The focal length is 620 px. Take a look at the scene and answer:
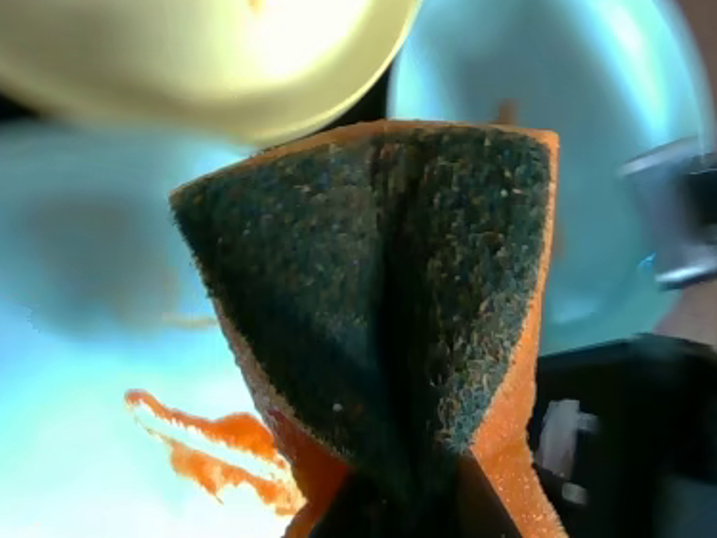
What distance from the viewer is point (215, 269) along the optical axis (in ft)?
0.30

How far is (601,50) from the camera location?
301 millimetres

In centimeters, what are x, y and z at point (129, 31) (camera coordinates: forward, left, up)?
(17.3, 6.2, 6.4)

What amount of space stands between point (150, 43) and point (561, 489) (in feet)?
0.57

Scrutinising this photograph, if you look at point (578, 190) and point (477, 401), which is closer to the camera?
point (477, 401)

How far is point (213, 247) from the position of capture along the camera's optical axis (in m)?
0.09

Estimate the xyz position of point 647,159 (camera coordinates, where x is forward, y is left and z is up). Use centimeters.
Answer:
(16.8, -8.2, 3.1)

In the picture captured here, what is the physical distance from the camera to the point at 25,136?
15.9 cm

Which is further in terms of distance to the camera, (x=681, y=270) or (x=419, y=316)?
(x=681, y=270)

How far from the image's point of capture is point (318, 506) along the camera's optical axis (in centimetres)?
7.5

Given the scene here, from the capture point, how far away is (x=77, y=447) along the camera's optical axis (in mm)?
163

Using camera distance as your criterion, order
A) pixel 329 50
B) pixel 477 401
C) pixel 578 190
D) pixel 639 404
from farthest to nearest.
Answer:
pixel 578 190, pixel 329 50, pixel 639 404, pixel 477 401

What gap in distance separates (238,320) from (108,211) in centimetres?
9.8

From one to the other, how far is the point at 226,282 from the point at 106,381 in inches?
3.69

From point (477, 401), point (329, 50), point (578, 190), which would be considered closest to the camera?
point (477, 401)

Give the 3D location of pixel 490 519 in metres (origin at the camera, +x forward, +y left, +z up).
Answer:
(0.068, -0.015, -0.028)

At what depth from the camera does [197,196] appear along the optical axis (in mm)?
95

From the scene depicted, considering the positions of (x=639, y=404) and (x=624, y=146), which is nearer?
(x=639, y=404)

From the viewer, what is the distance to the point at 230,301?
0.298ft

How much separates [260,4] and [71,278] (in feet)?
0.33

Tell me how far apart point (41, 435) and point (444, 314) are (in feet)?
0.40

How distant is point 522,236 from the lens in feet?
0.28
